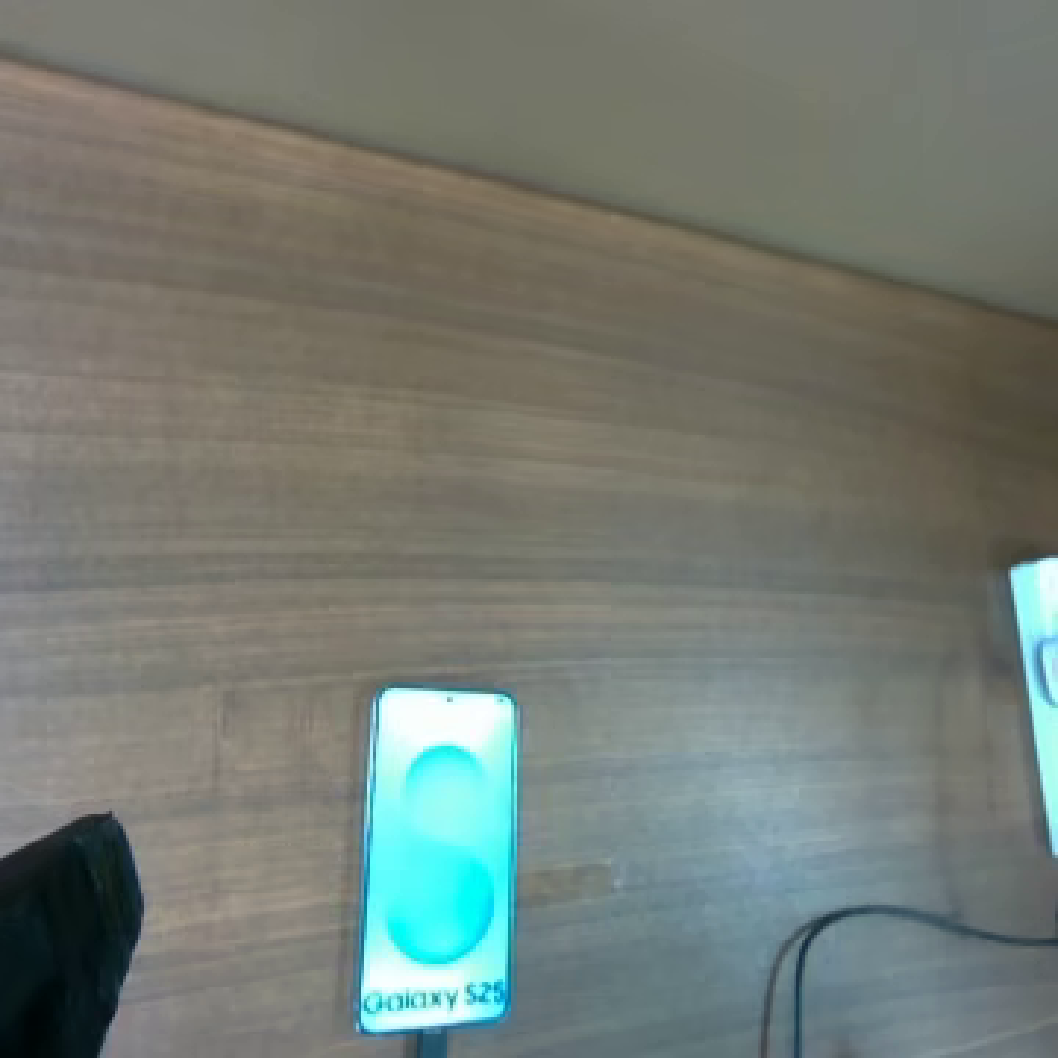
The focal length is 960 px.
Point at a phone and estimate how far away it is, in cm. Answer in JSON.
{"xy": [445, 733], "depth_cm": 44.3}
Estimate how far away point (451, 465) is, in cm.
48.8
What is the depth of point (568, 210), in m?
0.567
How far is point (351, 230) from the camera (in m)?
0.492
